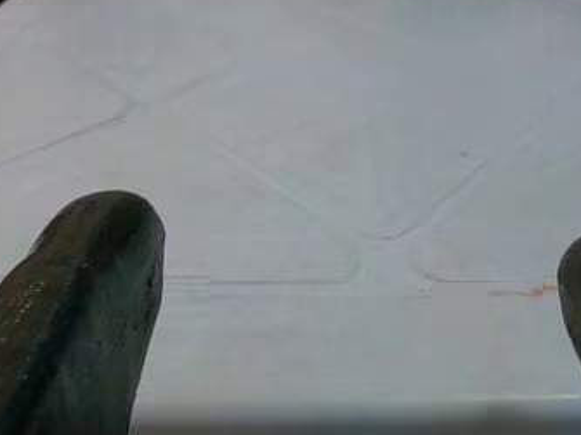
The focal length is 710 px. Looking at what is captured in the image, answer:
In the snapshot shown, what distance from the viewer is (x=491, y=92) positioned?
247 mm

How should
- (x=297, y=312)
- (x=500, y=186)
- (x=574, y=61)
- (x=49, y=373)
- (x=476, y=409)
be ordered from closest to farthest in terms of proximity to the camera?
(x=49, y=373), (x=476, y=409), (x=297, y=312), (x=500, y=186), (x=574, y=61)

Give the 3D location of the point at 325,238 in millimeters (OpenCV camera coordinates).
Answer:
(9, 5, 177)

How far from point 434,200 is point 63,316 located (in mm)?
136

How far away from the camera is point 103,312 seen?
0.077 metres

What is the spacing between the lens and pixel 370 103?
24.2 cm

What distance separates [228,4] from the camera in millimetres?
346

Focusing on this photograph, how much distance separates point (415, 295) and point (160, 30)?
0.678ft

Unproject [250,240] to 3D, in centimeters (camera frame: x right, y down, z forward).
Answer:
(-1.0, 0.6, 17.7)

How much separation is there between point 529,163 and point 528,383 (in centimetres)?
8.9

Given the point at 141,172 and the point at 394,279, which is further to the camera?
the point at 141,172

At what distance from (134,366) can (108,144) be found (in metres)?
0.144

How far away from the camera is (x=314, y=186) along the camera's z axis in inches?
7.78

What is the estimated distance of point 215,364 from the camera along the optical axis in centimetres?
14.2

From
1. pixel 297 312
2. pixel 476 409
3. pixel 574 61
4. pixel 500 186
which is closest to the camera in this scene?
pixel 476 409

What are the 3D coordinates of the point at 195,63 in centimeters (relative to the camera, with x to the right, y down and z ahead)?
(-3.7, -6.1, 27.9)

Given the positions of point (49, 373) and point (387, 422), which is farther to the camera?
point (387, 422)

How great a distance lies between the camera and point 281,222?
0.601 feet

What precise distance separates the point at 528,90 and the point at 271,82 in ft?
0.306

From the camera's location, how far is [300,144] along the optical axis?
8.57 inches

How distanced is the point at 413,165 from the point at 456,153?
1.6cm

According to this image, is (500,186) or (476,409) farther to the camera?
(500,186)

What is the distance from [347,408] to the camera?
0.438 ft
